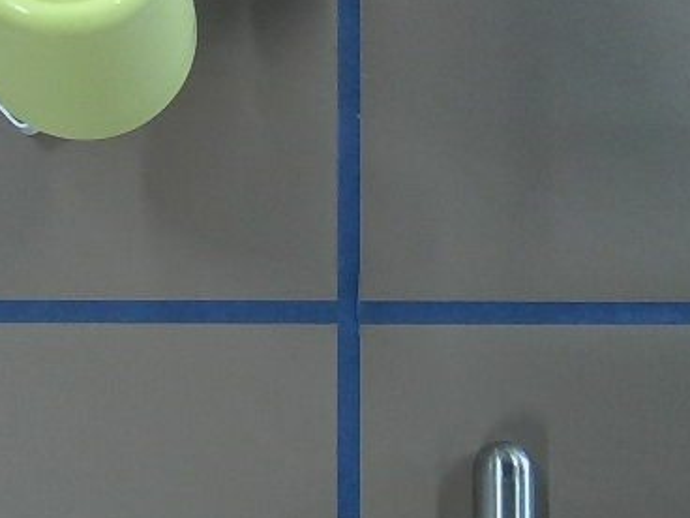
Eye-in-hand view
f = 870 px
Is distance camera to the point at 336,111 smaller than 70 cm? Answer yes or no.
yes

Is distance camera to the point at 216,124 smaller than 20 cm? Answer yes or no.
no

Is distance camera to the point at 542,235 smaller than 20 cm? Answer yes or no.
no

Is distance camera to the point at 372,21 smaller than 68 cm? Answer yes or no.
yes

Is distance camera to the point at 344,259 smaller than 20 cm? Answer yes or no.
no

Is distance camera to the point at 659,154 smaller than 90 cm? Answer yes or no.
yes

